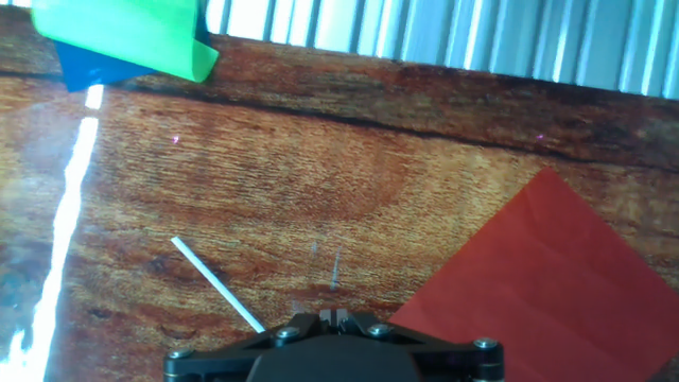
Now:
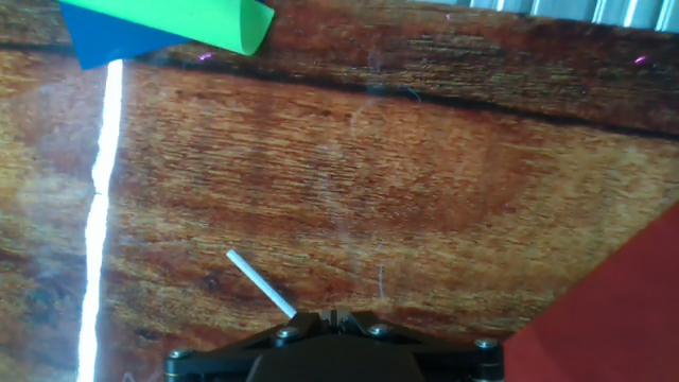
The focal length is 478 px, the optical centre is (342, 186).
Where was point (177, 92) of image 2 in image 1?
[141, 110]
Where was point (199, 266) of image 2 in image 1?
[149, 252]
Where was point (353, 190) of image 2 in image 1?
[276, 187]
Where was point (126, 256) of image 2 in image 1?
[87, 243]
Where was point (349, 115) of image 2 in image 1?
[273, 129]
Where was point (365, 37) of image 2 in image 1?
[285, 73]
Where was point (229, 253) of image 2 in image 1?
[174, 240]
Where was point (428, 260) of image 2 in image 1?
[334, 244]
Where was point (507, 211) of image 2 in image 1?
[392, 203]
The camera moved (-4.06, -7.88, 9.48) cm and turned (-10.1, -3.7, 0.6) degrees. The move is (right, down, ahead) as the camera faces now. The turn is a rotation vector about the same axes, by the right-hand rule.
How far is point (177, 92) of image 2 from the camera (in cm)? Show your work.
Same point in image 1: (141, 110)
Lens distortion: small
Without the rotation = (141, 110) rotated by (10.1, 3.7, -0.6) degrees = (167, 25)
Shift in y = 25 − 92 = -67 px
Pixels from centre = 25 − 186 = -161 px
Depth = (focal length × move down − pixels from centre × move ahead) ÷ shift = (478 × (-7.88) − (-161) × 9.48) ÷ (-67) = (-3766.64 − (-1526.28)) ÷ (-67) = -2240.36 ÷ (-67) = 33.4 cm
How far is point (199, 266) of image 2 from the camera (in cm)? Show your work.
Same point in image 1: (149, 252)
Lens distortion: small
Without the rotation = (149, 252) rotated by (10.1, 3.7, -0.6) degrees = (186, 169)
Shift in y = 169 − 266 = -97 px
Pixels from centre = 169 − 186 = -17 px
Depth = (focal length × move down − pixels from centre × move ahead) ÷ shift = (478 × (-7.88) − (-17) × 9.48) ÷ (-97) = (-3766.64 − (-161.16)) ÷ (-97) = -3605.48 ÷ (-97) = 37.2 cm
